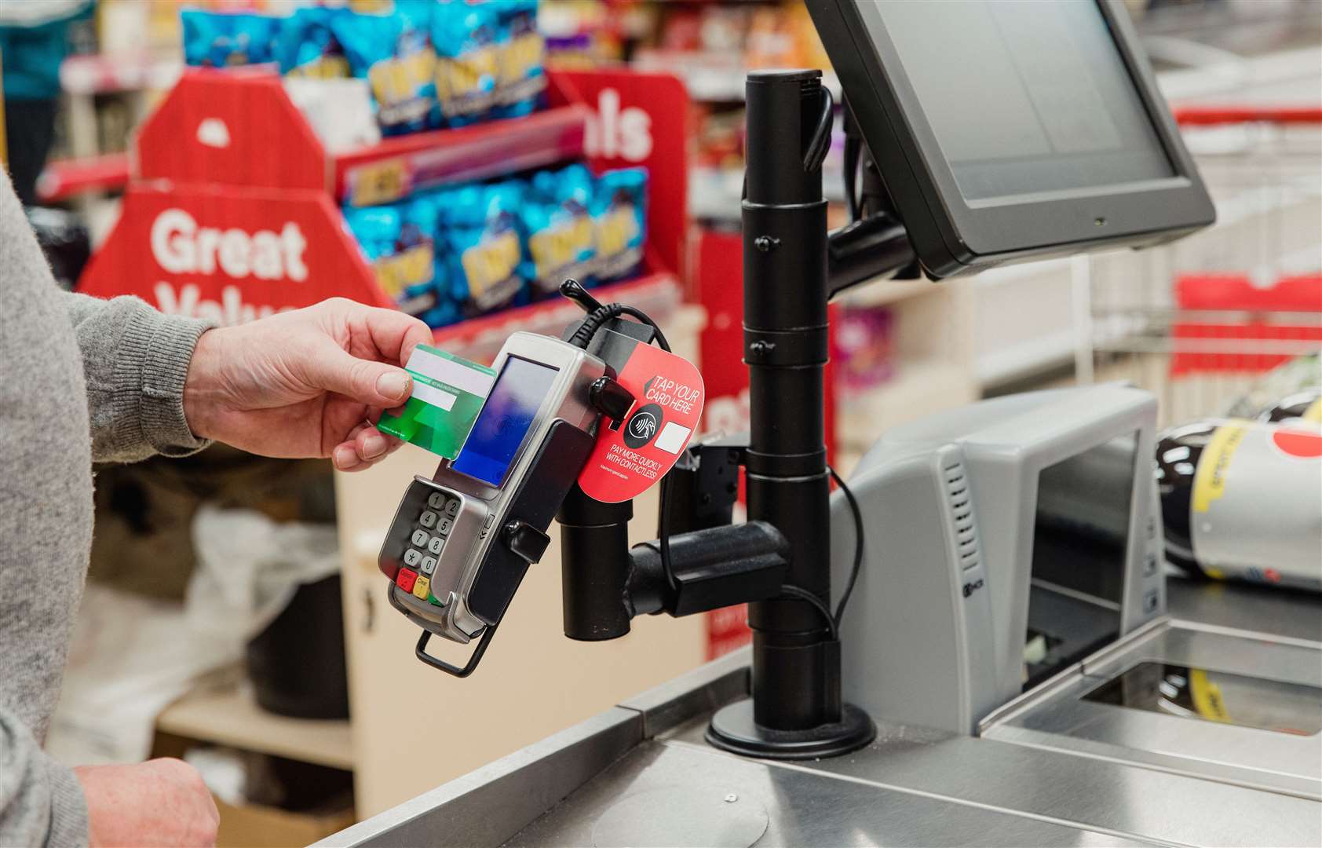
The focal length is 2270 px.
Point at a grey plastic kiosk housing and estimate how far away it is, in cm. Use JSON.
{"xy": [998, 550], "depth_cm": 162.5}
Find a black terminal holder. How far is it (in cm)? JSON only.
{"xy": [763, 451], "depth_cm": 157.3}
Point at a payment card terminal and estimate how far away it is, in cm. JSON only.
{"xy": [492, 496], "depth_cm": 139.3}
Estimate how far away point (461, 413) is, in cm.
142.7
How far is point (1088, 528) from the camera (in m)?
1.784
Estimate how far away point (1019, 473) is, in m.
1.612
